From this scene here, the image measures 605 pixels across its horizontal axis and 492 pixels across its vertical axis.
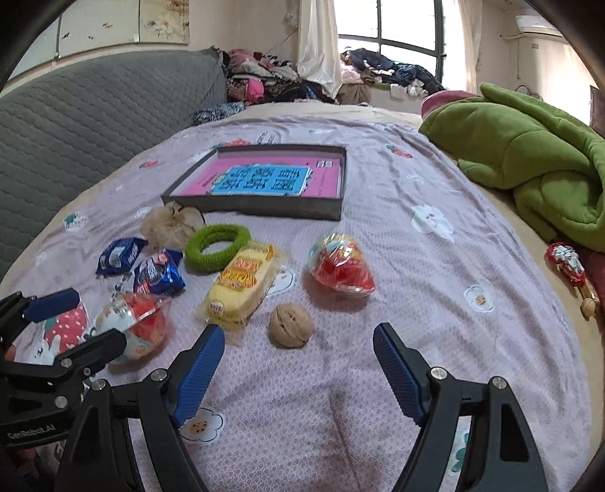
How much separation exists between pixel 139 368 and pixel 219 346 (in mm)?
105

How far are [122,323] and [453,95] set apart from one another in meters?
0.945

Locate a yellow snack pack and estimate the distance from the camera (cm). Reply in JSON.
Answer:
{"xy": [242, 288], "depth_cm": 18.2}

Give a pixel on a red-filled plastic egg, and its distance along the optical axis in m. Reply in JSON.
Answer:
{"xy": [342, 269], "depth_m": 0.184}

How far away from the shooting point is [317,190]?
1.192ft

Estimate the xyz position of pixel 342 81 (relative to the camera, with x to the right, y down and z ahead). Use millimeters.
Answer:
(450, -1939, 1864)

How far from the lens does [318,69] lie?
1688 millimetres

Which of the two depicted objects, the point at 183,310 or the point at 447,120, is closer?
the point at 183,310

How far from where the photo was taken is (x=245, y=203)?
31.6 cm

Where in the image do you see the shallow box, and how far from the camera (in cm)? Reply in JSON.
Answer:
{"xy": [264, 209], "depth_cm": 31.7}

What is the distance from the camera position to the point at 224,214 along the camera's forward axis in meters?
0.325

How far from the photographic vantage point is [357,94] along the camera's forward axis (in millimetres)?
2015

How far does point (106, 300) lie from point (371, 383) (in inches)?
11.61

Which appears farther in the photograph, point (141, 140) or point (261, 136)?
point (141, 140)

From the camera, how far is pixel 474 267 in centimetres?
21.8

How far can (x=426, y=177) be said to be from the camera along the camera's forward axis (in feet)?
1.321

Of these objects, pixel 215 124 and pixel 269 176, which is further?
pixel 215 124

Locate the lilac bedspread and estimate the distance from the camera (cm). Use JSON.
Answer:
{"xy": [416, 302], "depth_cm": 19.3}

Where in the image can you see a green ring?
(217, 246)

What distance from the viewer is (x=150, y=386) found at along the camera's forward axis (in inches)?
2.46

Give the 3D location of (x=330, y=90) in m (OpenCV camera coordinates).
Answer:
(0.296, -1.724, 1.807)

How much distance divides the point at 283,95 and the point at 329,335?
6.434ft

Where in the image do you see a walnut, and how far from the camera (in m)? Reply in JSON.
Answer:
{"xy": [290, 326], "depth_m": 0.166}
